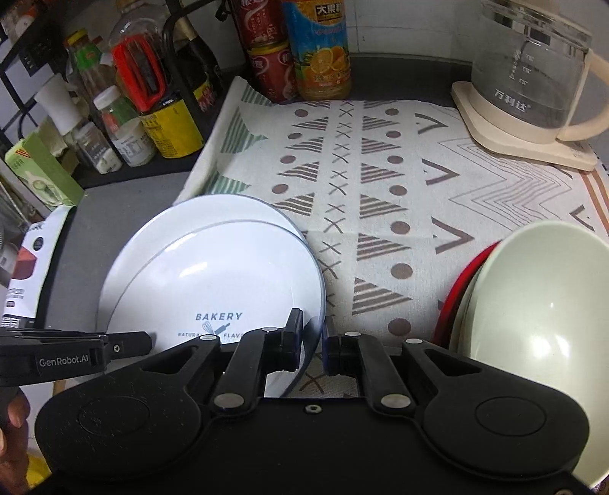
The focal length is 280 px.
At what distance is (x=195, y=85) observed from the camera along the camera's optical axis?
0.272 m

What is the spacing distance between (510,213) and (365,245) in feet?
0.538

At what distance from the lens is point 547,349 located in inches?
6.22

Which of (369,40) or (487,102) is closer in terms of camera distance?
(487,102)

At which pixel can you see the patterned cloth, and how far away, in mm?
(381, 182), 286 mm

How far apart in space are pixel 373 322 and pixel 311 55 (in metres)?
0.331

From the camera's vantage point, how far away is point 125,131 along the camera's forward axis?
1.051 feet

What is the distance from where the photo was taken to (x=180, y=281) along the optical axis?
0.696 ft

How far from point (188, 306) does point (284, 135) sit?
0.251 m

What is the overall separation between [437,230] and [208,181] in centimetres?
25.4

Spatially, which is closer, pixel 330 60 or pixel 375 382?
pixel 375 382

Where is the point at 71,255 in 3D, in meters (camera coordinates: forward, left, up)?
(0.318, 0.372, -0.007)

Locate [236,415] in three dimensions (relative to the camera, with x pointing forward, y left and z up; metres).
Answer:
(0.051, 0.016, -0.035)

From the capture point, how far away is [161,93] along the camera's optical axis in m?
0.259

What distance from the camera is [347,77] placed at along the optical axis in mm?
355

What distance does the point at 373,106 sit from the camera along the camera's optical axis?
1.154 feet

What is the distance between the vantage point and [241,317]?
188mm

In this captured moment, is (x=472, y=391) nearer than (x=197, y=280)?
Yes
